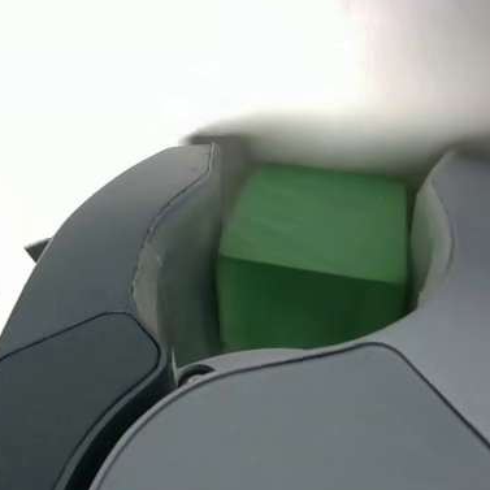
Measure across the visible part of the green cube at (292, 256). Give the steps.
True span ≈ 3.9 cm
Endpoints: (218, 259), (408, 252)
Apparent span = √((408 − 218)² + (259 − 252)²) = 190 px
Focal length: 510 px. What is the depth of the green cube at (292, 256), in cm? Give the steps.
Depth = focal length × true span / apparent span = 510 × 3.9 / 190 = 10.5 cm
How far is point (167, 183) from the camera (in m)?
0.10
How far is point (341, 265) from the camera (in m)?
0.10
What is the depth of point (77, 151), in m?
0.16
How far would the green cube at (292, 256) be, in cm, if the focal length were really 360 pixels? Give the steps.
Depth = focal length × true span / apparent span = 360 × 3.9 / 190 = 7.4 cm
